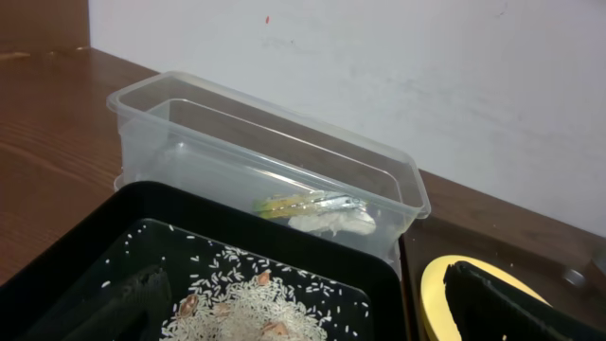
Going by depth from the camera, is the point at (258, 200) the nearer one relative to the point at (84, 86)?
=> yes
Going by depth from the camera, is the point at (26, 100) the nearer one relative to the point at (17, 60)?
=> yes
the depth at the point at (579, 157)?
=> 552 mm
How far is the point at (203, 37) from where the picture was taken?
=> 569 mm
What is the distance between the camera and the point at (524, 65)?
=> 500 mm
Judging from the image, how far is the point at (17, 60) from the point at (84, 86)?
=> 118 mm
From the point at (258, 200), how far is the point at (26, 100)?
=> 362 mm
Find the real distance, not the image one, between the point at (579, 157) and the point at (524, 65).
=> 210 mm
